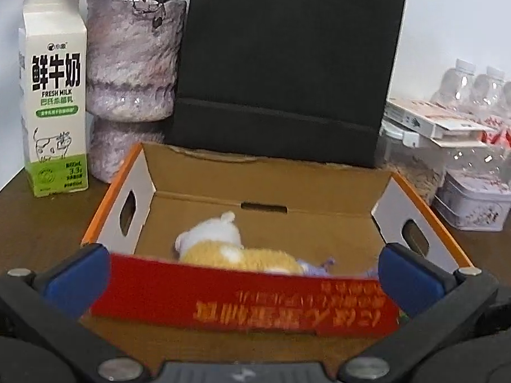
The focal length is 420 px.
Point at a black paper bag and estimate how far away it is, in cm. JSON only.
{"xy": [286, 61], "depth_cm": 48.1}
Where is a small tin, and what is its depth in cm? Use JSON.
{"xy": [476, 204], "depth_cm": 52.0}
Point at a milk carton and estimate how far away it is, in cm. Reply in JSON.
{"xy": [56, 100], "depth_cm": 43.9}
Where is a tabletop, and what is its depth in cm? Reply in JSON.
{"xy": [21, 218], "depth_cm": 41.5}
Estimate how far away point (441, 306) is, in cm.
7.7
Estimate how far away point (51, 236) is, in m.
0.40
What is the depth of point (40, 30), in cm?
40.7
